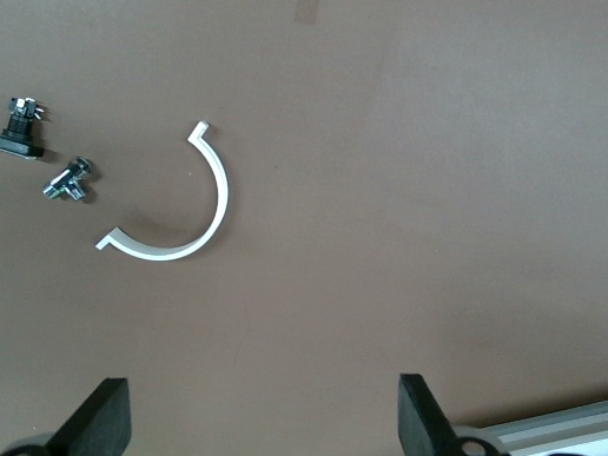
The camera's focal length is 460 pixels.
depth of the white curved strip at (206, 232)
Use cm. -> About 54.0 cm
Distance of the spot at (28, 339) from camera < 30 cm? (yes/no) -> No
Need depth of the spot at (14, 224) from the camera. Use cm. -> About 53.7 cm
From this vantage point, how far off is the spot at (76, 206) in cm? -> About 53.2 cm
